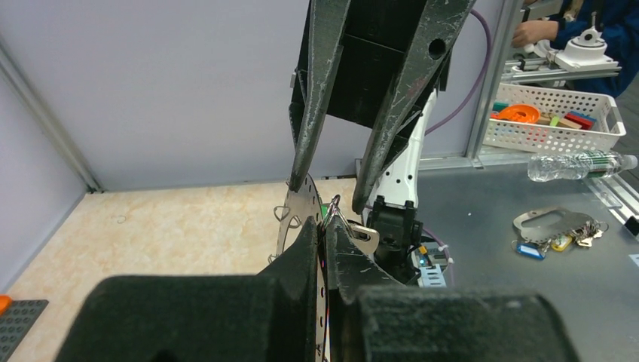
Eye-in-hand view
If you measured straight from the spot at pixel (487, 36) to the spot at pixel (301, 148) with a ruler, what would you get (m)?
0.662 metres.
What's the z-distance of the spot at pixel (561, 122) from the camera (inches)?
34.2 inches.
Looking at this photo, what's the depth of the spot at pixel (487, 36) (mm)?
643 millimetres.
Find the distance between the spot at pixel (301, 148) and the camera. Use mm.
142 millimetres.
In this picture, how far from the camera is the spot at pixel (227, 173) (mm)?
874 millimetres.
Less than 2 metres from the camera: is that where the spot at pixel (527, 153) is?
Yep.
